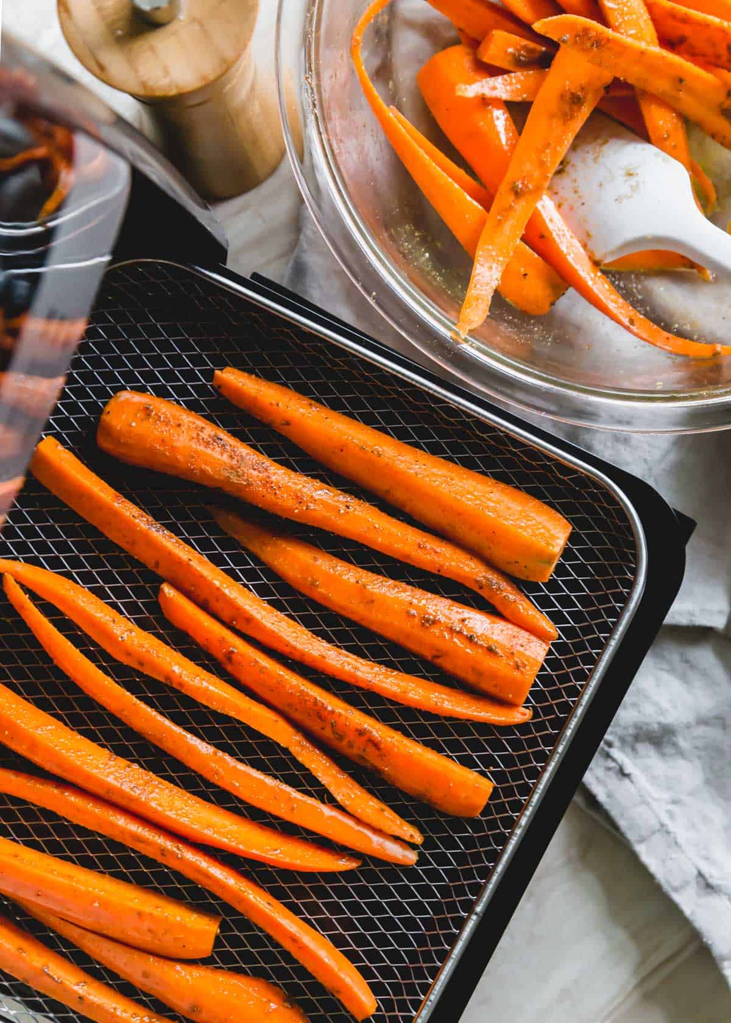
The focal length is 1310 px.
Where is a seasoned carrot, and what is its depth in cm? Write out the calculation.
Pixel: (288, 492)
Edge pixels: (103, 412), (549, 624)
Span in pixels = √((549 − 103)² + (624 − 412)²) = 494 px
True span ≈ 16.0 cm
Distance = focal length × true span / span in pixels = 1310 × 16.0 / 494 = 42.4 cm
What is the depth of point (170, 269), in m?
0.438
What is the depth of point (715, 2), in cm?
37.8
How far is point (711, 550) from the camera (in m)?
0.463
